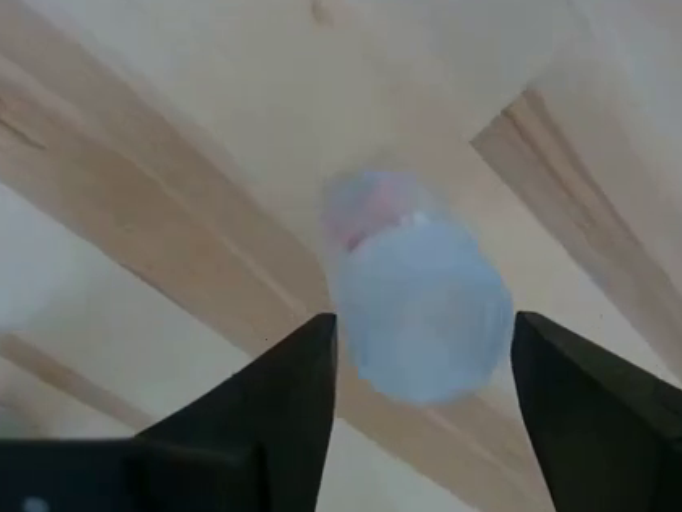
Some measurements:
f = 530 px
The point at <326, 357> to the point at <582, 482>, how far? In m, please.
Straight line: 0.044 m.
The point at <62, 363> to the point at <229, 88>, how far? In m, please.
Straight line: 0.097 m.
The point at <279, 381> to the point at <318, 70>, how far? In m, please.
Straight line: 0.089 m.
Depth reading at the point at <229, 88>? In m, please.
Close to 0.135 m.
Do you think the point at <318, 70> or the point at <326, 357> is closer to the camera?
the point at <326, 357>
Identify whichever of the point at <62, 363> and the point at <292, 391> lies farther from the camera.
My answer is the point at <62, 363>.
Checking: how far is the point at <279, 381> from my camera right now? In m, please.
Somewhere near 0.075 m.
